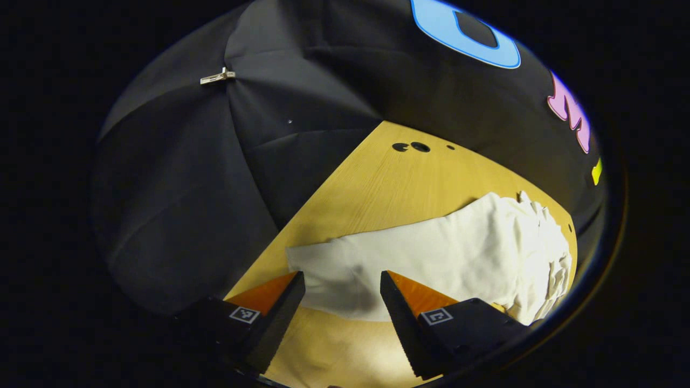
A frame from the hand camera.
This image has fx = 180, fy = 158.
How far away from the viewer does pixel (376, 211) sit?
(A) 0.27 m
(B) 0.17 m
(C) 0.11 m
A
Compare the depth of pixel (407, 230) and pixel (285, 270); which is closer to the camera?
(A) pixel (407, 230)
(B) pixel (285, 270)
B
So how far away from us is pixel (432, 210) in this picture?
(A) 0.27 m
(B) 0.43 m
A
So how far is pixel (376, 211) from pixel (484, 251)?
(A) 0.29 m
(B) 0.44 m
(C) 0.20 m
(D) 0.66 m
C
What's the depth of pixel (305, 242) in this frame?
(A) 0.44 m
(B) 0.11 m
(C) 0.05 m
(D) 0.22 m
D
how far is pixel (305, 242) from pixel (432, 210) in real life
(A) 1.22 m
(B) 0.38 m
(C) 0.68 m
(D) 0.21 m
D
